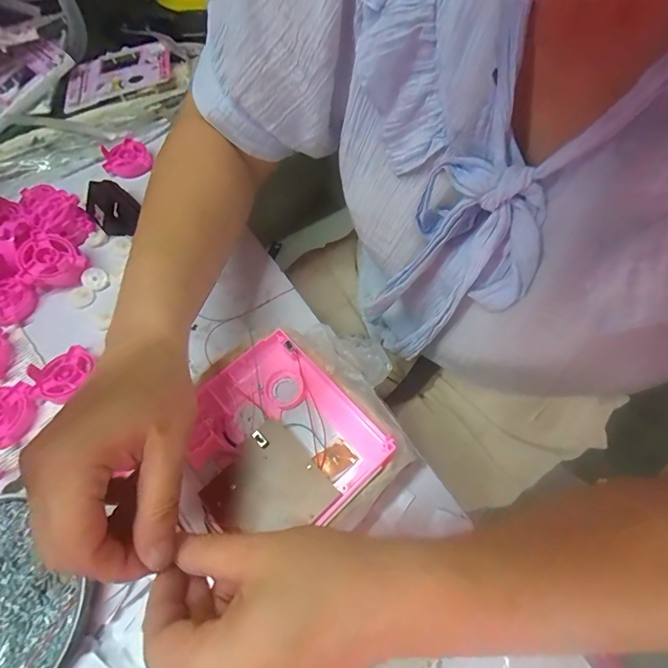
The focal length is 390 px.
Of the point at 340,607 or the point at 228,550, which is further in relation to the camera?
the point at 228,550

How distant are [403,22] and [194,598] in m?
0.315

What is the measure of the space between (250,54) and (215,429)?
0.853ft

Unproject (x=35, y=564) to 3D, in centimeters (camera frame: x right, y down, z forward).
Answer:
(-21.3, 16.4, 27.8)

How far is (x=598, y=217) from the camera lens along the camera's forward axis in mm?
178

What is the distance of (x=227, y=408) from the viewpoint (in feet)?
0.979

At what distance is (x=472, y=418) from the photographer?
39.2 centimetres

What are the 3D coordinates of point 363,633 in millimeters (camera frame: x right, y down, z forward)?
(13, 128, 167)

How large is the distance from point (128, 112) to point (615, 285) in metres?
0.579

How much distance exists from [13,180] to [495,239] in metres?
0.557

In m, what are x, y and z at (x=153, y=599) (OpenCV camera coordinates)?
(-0.089, 0.131, 0.192)

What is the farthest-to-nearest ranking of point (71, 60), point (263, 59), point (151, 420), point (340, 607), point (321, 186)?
point (321, 186)
point (71, 60)
point (263, 59)
point (151, 420)
point (340, 607)

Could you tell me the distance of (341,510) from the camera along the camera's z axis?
10.12 inches

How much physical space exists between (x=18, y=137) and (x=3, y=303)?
10.07 inches

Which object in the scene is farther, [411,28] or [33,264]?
[33,264]

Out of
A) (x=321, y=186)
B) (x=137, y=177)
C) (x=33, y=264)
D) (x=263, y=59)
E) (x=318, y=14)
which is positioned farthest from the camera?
(x=321, y=186)

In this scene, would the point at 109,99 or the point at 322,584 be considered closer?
the point at 322,584

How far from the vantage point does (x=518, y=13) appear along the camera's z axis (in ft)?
0.545

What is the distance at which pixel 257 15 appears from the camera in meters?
0.246

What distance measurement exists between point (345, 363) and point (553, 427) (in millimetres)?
217

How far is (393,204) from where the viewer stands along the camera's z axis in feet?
0.907

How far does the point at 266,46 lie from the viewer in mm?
255

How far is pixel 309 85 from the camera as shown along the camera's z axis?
0.258 m
